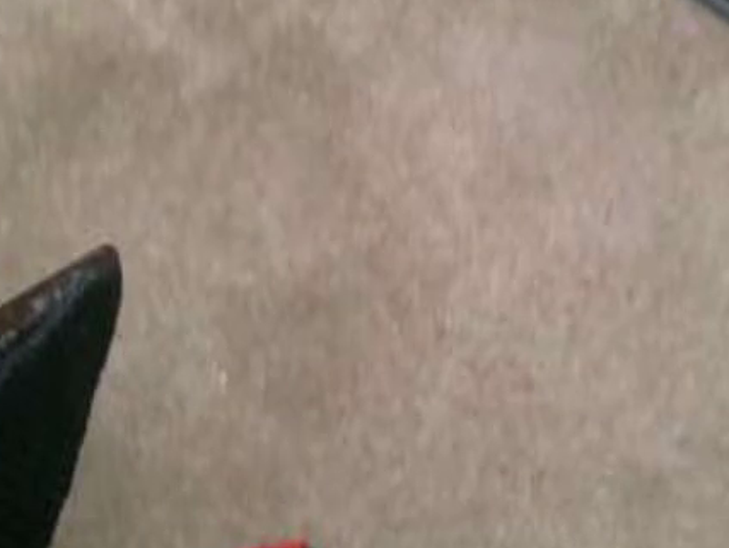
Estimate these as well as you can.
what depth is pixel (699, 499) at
Approximately 406 millimeters.

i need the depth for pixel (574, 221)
Approximately 484 millimeters.

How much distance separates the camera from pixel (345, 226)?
Approximately 477 millimeters.

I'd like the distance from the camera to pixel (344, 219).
Approximately 478 millimeters.

